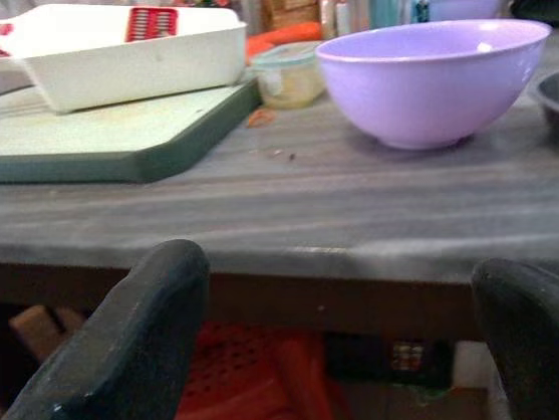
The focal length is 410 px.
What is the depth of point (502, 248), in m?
0.172
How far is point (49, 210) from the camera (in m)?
0.251
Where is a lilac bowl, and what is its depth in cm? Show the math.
Position in the image: (421, 85)
Edge pixels: (331, 97), (531, 73)
Apparent size = sqrt((531 - 331)^2 + (97 - 73)^2) = 201 px
Physical size: about 11.2 cm
Depth = focal length * physical size / apparent size = 410 * 11.2 / 201 = 22.8 cm
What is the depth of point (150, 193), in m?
0.255
